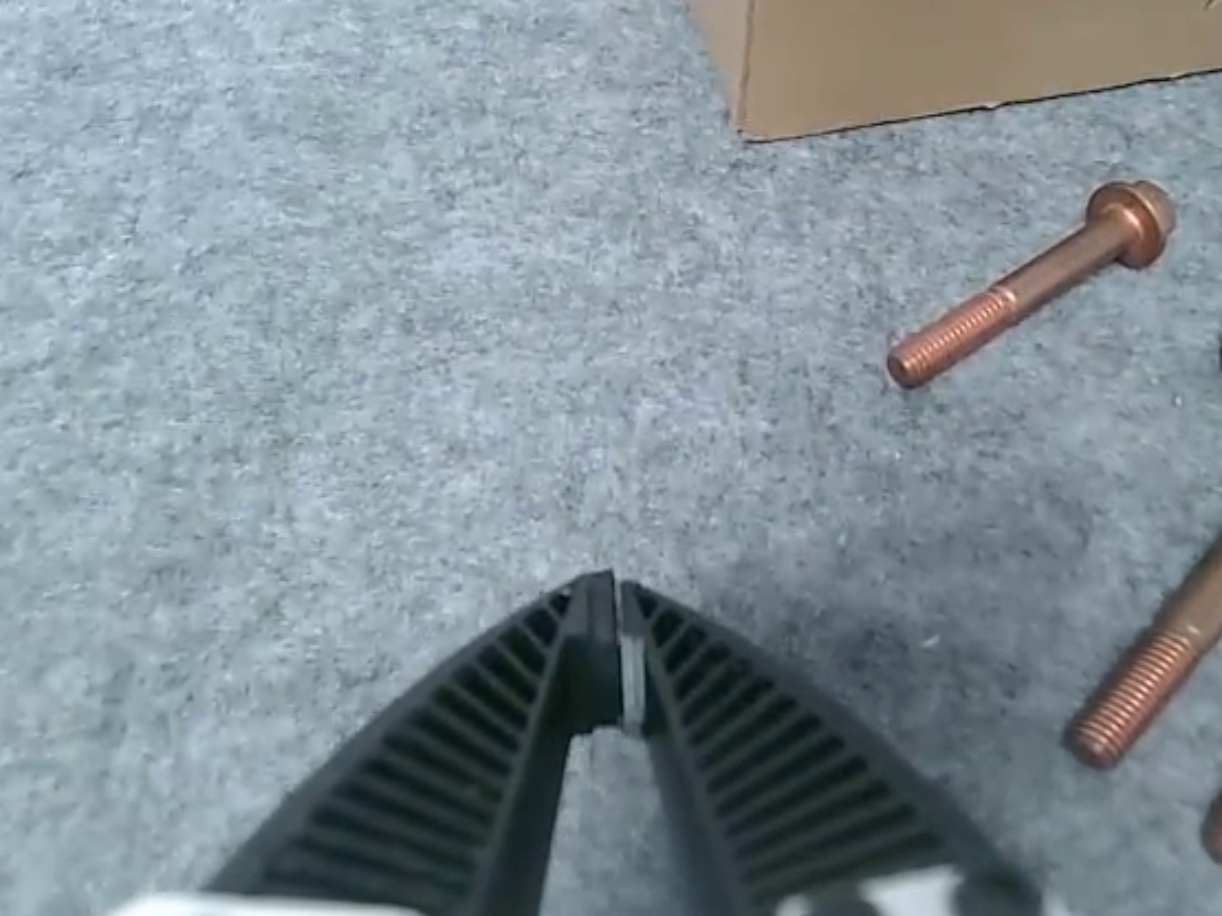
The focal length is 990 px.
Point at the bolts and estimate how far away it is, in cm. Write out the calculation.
Pixel: (1033, 287)
Edge pixels: (912, 386), (1165, 194)
Size in pixels = √((1165 - 912)² + (386 - 194)²) = 318 px
Actual size ≈ 7.3 cm
Distance = focal length × actual size / size in pixels = 990 × 7.3 / 318 = 22.7 cm
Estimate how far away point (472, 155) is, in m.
0.246
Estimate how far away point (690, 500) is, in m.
0.199
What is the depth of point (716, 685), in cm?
10.7
